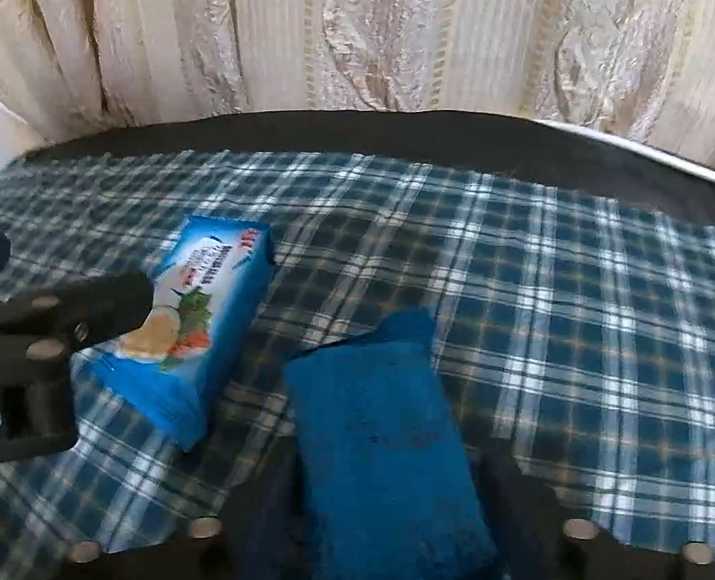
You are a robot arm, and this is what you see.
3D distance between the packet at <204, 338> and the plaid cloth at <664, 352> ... 0.18 meters
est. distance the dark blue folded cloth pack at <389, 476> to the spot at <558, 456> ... 0.06 meters
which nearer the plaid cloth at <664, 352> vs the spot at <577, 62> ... the plaid cloth at <664, 352>
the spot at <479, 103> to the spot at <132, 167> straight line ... 0.29 meters
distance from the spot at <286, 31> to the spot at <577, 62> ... 0.21 meters
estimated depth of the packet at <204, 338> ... 0.14 meters
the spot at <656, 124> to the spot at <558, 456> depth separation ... 0.12 meters
